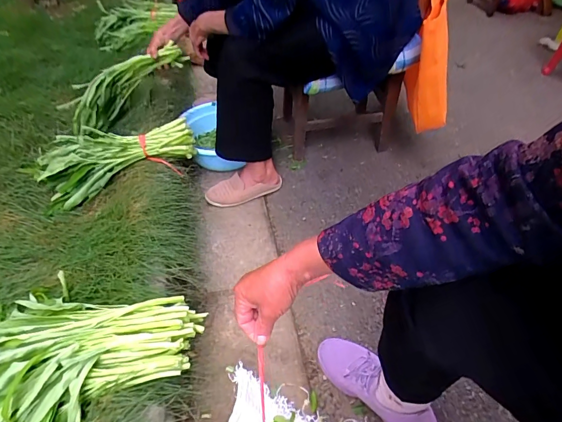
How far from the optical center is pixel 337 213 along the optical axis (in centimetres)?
106.8

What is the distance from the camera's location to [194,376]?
2.460ft

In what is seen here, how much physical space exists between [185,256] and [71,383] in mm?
326

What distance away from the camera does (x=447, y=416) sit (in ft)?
2.283

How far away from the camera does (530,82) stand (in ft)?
4.934

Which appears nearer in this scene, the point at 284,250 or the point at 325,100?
the point at 284,250

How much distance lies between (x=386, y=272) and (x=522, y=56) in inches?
62.48

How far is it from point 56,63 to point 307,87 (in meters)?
1.209

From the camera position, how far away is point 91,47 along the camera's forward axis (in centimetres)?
180.2

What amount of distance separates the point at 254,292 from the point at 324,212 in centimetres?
65.5

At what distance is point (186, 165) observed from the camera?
3.546 feet

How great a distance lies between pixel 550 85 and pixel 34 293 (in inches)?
74.33

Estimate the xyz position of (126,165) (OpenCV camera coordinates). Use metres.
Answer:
(-0.425, -0.126, 1.028)

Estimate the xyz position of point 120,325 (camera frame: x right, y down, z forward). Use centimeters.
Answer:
(-27.2, 19.4, 63.4)

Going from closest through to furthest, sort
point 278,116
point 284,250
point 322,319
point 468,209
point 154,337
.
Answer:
point 468,209 → point 154,337 → point 322,319 → point 284,250 → point 278,116

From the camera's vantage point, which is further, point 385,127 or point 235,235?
point 385,127

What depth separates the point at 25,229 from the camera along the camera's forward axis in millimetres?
945

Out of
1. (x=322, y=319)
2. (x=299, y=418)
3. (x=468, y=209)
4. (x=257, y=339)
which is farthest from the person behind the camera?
(x=322, y=319)

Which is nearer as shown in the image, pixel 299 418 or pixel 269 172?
pixel 299 418

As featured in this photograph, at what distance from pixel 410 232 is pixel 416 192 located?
1.52 inches

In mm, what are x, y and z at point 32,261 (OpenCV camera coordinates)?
(-578, 117, 870)

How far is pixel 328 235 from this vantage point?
1.336 feet

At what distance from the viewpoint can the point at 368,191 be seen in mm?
1114
